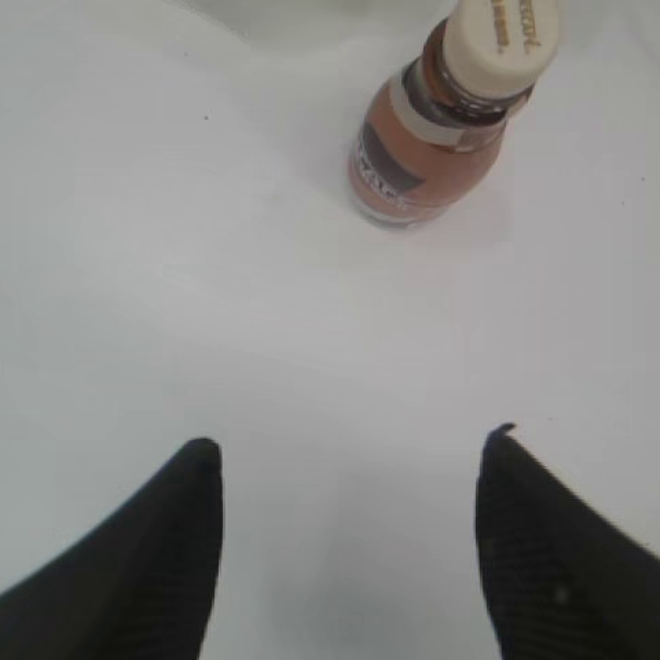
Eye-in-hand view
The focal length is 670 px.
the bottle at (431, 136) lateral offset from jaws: right by 30 millimeters
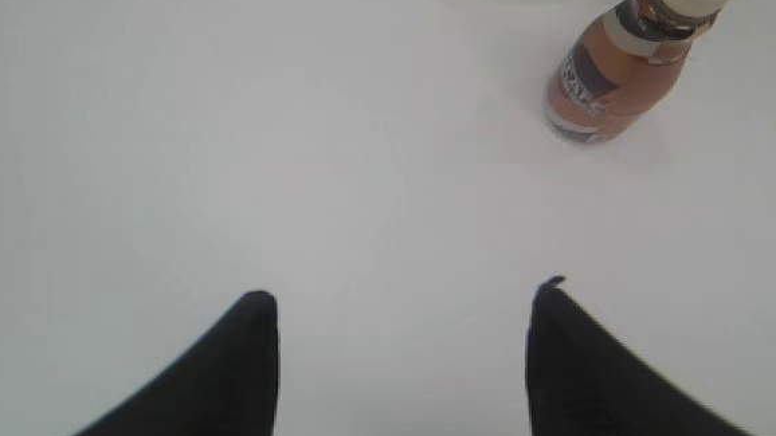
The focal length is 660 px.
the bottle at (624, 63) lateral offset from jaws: right by 115 millimeters
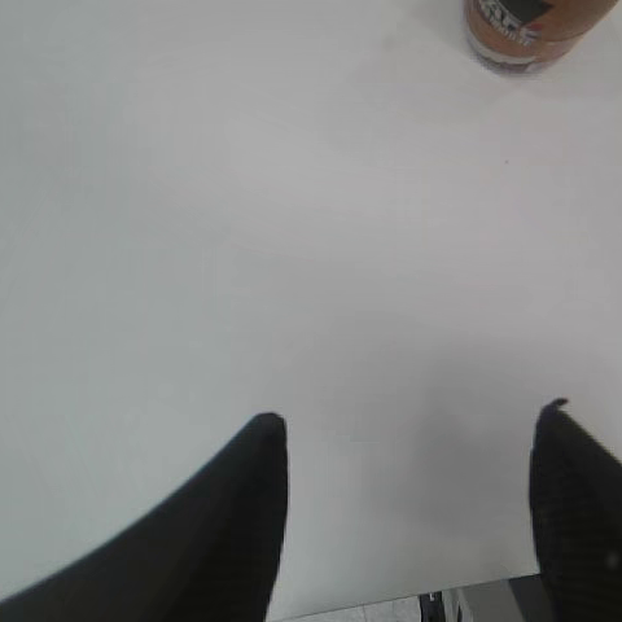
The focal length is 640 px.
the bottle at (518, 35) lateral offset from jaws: right by 47 millimeters
